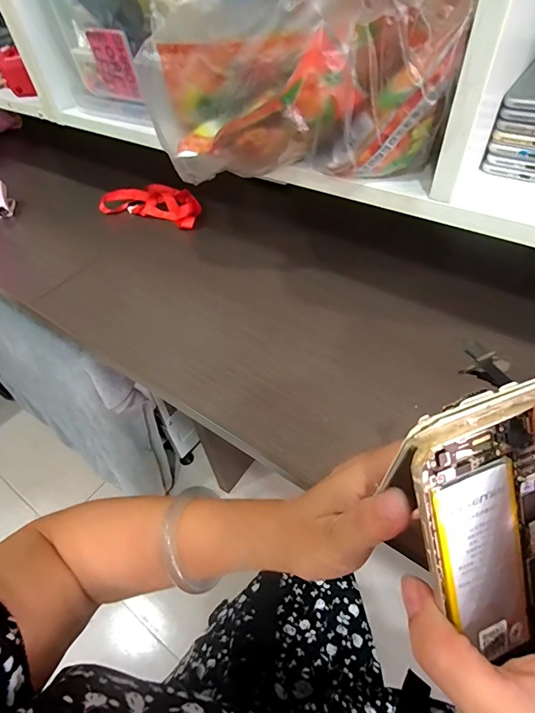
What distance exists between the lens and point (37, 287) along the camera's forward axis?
771 mm

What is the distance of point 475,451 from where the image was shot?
14.7 centimetres

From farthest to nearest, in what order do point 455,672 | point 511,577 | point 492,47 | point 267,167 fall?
1. point 267,167
2. point 492,47
3. point 511,577
4. point 455,672

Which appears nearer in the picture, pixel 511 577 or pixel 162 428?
pixel 511 577

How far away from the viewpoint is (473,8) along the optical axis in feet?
0.697

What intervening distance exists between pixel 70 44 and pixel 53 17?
29 millimetres

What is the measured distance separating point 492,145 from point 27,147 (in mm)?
934

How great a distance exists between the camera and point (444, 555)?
147mm

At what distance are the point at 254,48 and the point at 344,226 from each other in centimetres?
35.3

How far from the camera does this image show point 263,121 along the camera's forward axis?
0.934 feet

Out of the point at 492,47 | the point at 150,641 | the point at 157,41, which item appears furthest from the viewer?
the point at 150,641

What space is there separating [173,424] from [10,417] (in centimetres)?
73.4

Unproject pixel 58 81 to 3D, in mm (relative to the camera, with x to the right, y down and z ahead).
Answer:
(-268, -352, 496)

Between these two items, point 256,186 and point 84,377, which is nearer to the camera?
point 256,186

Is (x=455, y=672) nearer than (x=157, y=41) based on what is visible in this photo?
Yes

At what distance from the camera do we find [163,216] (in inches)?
22.35

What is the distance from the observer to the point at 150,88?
303 mm

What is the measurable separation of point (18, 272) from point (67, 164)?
0.337m

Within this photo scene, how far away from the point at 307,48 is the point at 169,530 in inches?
12.69

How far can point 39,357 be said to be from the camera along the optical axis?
2.855ft

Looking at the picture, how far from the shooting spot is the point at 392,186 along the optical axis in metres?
0.306

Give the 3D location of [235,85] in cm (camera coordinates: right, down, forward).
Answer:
(-2.2, -18.8, 26.8)

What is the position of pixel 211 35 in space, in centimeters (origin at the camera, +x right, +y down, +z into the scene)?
(-3.9, -22.3, 26.9)
